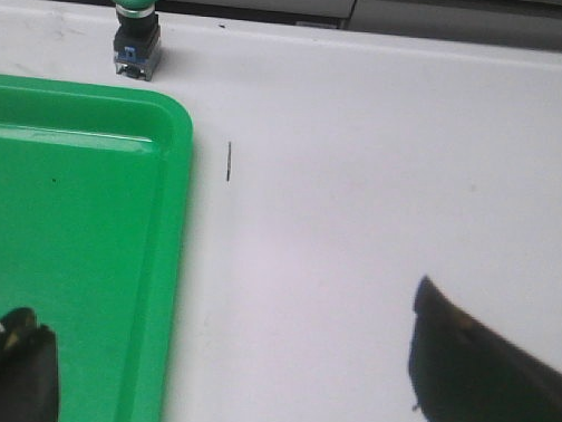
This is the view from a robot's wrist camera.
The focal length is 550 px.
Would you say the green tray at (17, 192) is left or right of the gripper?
Hmm, left.

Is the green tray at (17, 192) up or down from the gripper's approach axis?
You'd move down.

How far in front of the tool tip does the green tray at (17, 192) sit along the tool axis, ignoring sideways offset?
257 mm forward.

